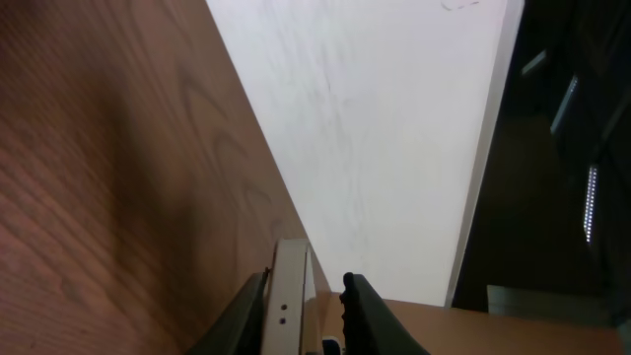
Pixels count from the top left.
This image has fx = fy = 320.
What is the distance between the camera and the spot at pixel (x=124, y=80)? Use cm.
Around 31.3 cm.
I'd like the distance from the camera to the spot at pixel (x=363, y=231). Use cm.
I'd say 75.9 cm.
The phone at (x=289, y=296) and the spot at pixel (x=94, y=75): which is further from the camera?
The spot at pixel (x=94, y=75), by depth.
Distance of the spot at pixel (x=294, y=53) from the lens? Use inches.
The camera is 17.9 in from the spot at pixel (x=294, y=53).
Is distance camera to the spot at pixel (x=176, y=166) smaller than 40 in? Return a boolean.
True
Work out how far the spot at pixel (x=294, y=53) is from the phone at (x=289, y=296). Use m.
My estimate is 0.429 m.
